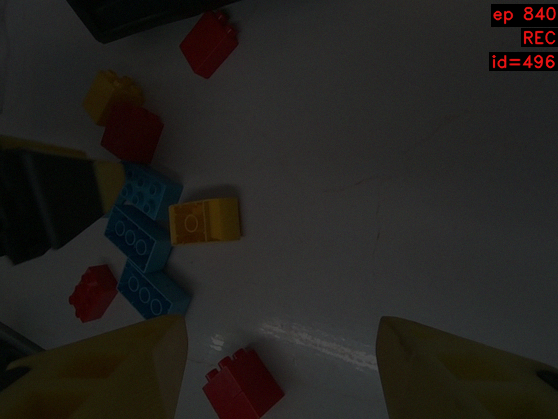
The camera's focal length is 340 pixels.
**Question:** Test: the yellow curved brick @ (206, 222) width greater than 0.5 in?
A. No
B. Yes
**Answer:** B

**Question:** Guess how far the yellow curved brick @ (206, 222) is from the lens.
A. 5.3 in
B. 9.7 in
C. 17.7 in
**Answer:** B

